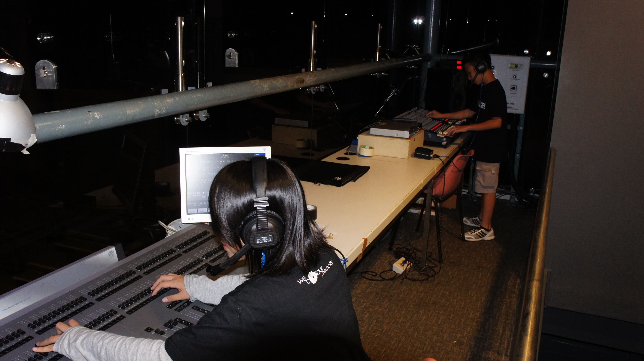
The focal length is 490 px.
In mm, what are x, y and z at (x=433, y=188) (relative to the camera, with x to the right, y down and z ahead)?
(756, 58, 3344)

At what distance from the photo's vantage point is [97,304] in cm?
135

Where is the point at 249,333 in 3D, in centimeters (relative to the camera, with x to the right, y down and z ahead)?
(-15, 32, 104)

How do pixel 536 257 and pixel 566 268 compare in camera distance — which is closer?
pixel 536 257

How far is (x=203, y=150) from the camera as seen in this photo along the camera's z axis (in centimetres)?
183

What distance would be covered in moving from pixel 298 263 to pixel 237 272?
0.53 m

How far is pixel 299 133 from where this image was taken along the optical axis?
2.85 metres

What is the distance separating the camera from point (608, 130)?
3359 mm

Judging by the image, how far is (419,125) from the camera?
3.47 metres

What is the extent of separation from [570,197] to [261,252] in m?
3.05

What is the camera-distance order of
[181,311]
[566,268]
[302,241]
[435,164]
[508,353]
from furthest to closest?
[566,268], [435,164], [508,353], [181,311], [302,241]

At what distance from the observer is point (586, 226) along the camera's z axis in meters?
3.53

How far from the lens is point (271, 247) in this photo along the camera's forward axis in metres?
1.13

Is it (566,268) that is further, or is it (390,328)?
(566,268)

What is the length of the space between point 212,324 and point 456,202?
375 cm

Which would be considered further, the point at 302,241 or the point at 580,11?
the point at 580,11

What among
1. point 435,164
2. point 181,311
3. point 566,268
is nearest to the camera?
point 181,311

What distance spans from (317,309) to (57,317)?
27.1 inches

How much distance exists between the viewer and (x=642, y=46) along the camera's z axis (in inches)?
125

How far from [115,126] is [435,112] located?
10.2 feet

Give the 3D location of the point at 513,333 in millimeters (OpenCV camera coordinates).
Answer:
(1026, 817, 2637)

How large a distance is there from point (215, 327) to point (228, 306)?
49 mm

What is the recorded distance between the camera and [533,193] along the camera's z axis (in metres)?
4.73
